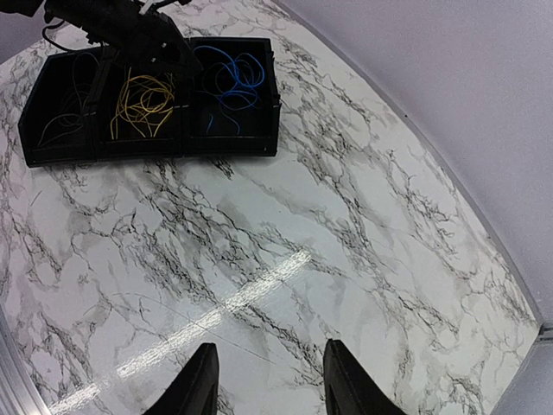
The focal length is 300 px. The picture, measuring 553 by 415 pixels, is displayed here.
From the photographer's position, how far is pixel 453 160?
1.531 ft

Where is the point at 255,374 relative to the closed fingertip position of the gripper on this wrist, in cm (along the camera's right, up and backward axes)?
(-1.7, -14.5, -21.5)

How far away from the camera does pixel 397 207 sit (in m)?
0.416

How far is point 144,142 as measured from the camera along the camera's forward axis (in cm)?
35.0

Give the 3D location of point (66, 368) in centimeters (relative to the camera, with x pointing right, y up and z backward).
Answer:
(-25.0, -20.2, -27.1)

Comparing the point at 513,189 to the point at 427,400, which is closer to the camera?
the point at 427,400

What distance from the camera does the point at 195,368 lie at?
75 millimetres

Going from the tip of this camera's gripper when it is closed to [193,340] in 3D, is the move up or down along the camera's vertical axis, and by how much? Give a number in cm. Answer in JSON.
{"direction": "down", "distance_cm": 10.4}

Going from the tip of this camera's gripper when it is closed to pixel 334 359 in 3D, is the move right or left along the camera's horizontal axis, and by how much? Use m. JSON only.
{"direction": "right", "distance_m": 0.020}

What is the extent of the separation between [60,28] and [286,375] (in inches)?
31.53

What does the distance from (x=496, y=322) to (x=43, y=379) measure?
26.56 inches

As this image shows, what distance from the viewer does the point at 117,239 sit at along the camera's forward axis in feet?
1.123

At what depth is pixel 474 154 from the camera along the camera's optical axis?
42.1 cm

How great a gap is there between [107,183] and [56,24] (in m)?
0.485

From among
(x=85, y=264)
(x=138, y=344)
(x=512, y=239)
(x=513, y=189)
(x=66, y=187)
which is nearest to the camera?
(x=138, y=344)

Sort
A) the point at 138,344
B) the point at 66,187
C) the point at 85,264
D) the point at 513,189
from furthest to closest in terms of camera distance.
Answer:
the point at 513,189
the point at 66,187
the point at 85,264
the point at 138,344

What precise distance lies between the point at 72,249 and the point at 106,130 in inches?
6.49

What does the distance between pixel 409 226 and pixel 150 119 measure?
410 millimetres

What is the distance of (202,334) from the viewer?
318 mm

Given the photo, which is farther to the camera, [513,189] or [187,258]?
[513,189]

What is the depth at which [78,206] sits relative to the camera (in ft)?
1.147

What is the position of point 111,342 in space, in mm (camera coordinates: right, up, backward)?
(-189, -164, -295)

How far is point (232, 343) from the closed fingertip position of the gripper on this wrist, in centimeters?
25.4

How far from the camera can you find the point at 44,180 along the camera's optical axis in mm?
354

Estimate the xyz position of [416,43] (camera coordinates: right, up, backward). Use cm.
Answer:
(24.6, 26.8, -40.5)

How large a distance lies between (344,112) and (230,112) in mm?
187
